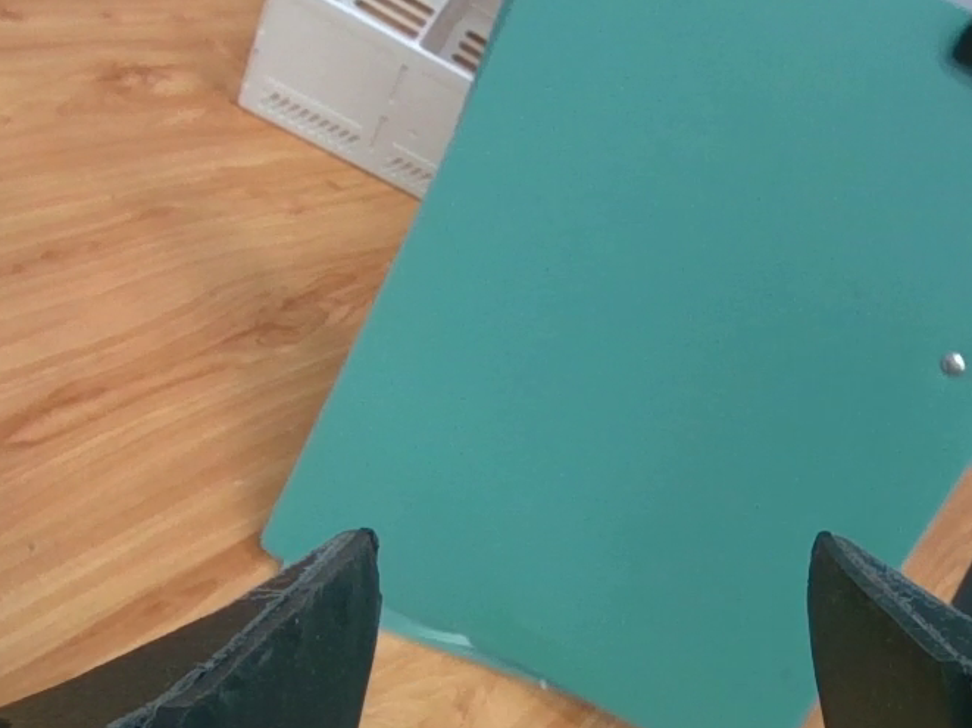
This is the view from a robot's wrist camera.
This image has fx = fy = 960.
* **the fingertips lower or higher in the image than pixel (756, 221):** lower
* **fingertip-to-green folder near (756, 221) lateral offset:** 6cm right
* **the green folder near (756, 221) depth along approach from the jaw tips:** 20cm
